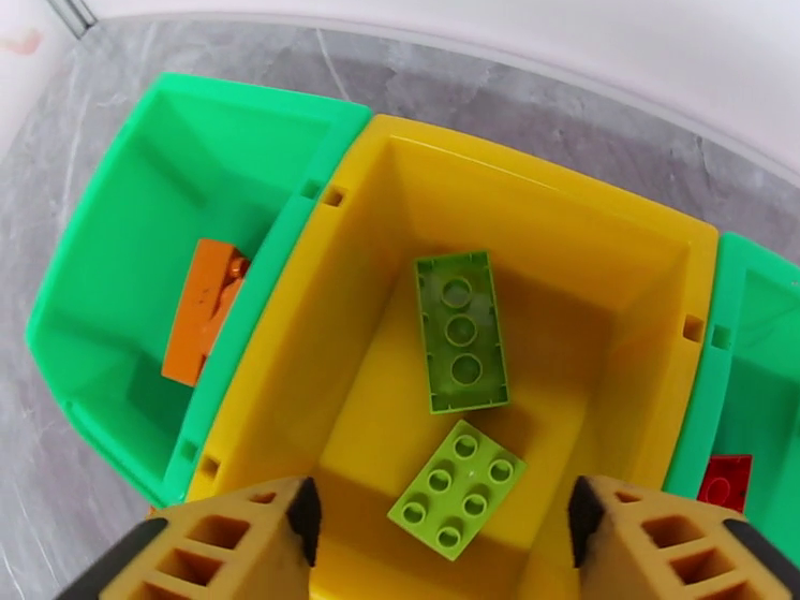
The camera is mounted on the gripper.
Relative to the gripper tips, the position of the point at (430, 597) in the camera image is lower.
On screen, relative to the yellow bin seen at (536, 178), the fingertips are lower.
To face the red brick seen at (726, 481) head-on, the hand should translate 11.6 centimeters to the right and 5.5 centimeters down.
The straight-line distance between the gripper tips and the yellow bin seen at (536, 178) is 9.2 centimeters.
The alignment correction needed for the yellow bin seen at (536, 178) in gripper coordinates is 2.7 centimeters to the right and 5.0 centimeters up.
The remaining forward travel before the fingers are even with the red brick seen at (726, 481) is 2.9 centimeters.
